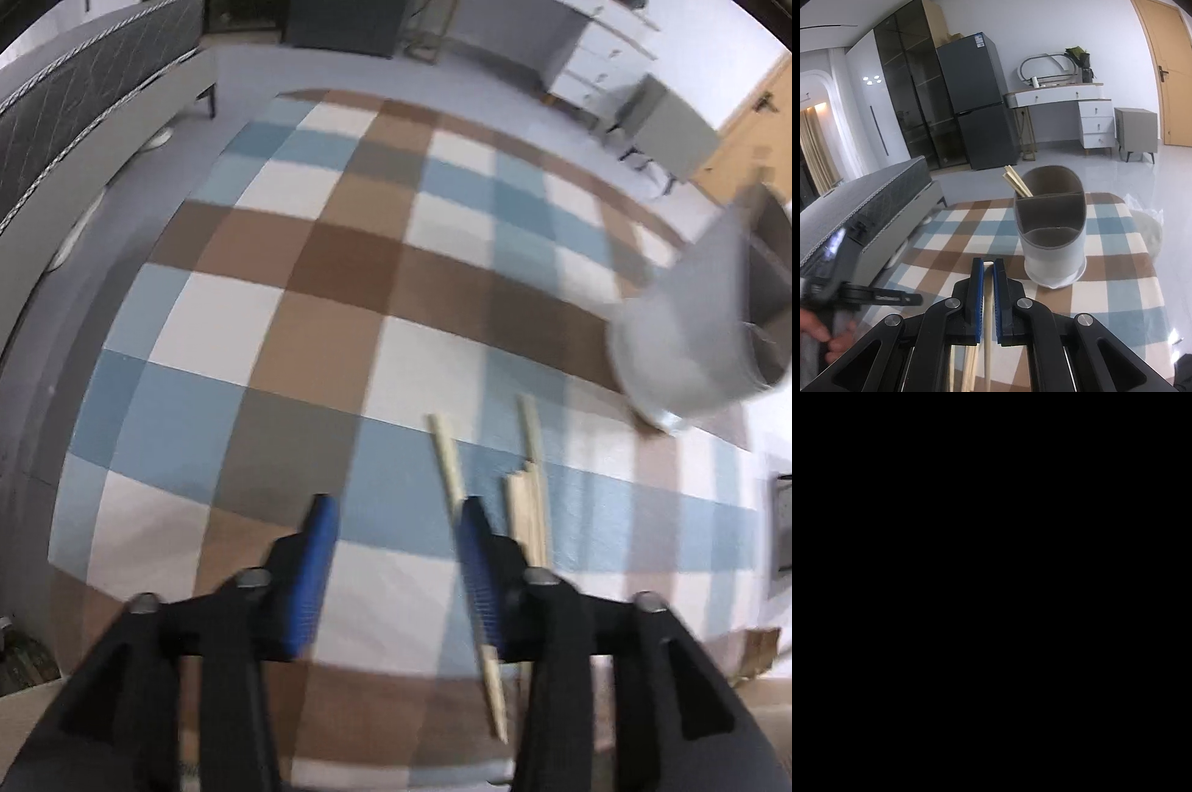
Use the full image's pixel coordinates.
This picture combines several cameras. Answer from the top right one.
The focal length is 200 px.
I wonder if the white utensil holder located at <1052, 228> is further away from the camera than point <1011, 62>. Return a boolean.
false

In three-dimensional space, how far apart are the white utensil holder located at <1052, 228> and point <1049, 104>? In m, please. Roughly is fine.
approximately 2.11 m

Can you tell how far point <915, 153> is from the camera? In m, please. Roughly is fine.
approximately 2.23 m

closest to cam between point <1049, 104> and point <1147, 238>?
point <1147, 238>

